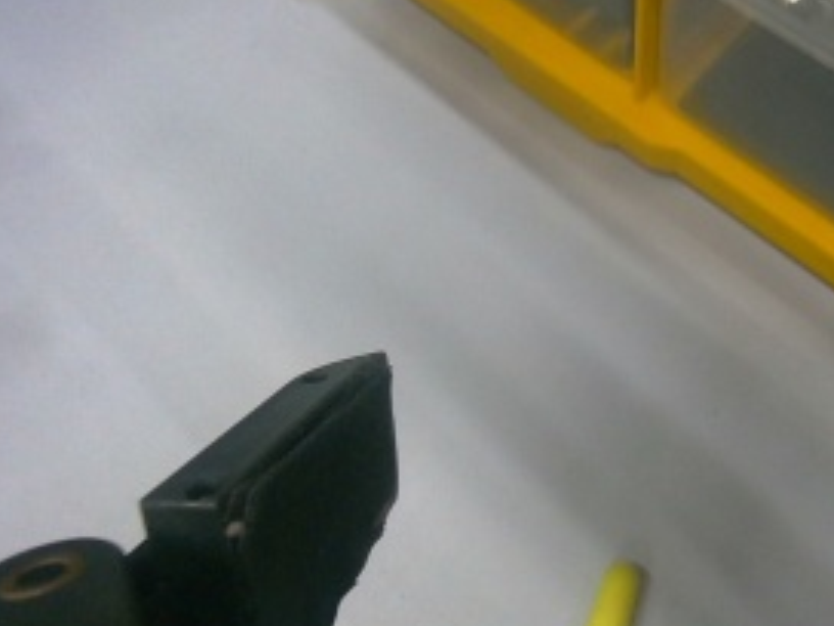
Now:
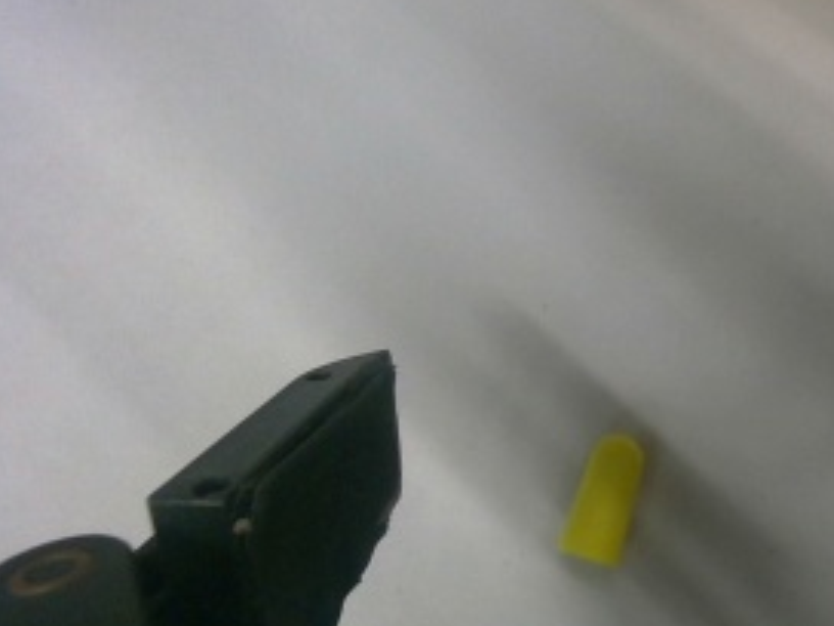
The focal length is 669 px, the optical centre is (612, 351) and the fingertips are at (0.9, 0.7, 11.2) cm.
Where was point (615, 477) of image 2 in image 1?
[617, 588]
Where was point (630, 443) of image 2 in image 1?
[628, 565]
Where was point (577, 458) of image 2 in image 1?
[593, 572]
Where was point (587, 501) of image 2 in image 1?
[599, 606]
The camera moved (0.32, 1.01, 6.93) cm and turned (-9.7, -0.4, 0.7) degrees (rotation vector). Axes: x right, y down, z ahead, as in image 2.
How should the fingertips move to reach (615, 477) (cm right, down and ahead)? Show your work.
Same point in image 1: (617, 588)
Lens distortion: small
With the camera's turn undone = (617, 588) rotated by (9.7, 0.4, -0.7) degrees = (623, 467)
Disparity in y = 467 − 477 = -10 px
Pixels from centre = 467 − 351 = 116 px
Depth = (focal length × move down − pixels from centre × move ahead) / disparity = (669 × 1.01 − 116 × 6.93) / (-10) = (675.69 − 803.88) / (-10) = -128.19 / (-10) = 12.8 cm
Right of the camera = (x − centre x) × depth / focal length = (615 − 612) × 12.8 / 669 = 0.1 cm
Down from the camera = (y − centre y) × depth / focal length = (477 − 351) × 12.8 / 669 = 2.4 cm
Offset = (right, down, depth) − fingertips = (0.1, 2.4, 12.8) − (0.9, 0.7, 11.2) = (-0.8, 1.7, 1.6) cm
Would closing now pinch that exact spot? no
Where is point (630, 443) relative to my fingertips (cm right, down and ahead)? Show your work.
Same point in image 1: (628, 565)
Lens distortion: small
With the camera's turn undone = (628, 565) rotated by (9.7, 0.4, -0.7) degrees = (634, 445)
Disparity in x = 634 − 630 = 4 px, too small to triangulate
Depth by eye ≈ 13.1 cm
Right of the camera = (x − centre x) × depth / focal length = (630 − 612) × 13.1 / 669 = 0.4 cm
Down from the camera = (y − centre y) × depth / focal length = (443 − 351) × 13.1 / 669 = 1.8 cm
Offset = (right, down, depth) − fingertips = (0.4, 1.8, 13.1) − (0.9, 0.7, 11.2) = (-0.5, 1.1, 1.9) cm
Would closing now pinch that exact spot? maybe
